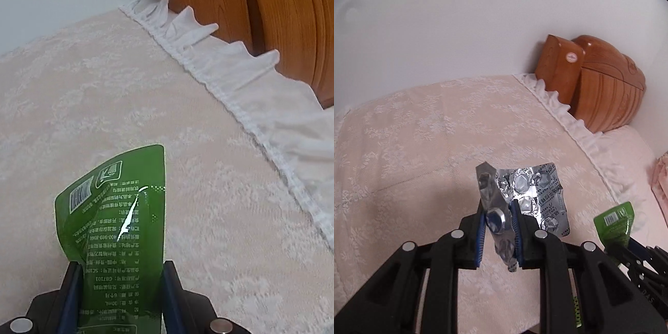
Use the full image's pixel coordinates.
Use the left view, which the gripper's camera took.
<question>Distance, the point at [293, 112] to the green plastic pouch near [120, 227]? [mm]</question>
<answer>It's about 224mm.</answer>
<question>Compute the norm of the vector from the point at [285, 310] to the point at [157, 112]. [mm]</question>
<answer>I'd say 217mm.</answer>
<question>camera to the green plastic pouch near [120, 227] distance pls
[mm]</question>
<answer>The camera is 110mm from the green plastic pouch near [120, 227].</answer>
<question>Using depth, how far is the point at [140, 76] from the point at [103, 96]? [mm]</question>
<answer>That's roughly 53mm.</answer>
